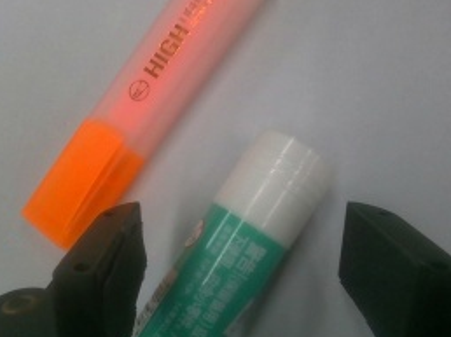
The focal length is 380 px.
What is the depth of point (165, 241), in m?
0.131
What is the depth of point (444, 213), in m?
0.117
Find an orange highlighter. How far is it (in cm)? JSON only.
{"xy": [200, 23], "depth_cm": 12.4}
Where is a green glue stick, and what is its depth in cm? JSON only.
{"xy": [275, 189], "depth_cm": 10.1}
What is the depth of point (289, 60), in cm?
13.2
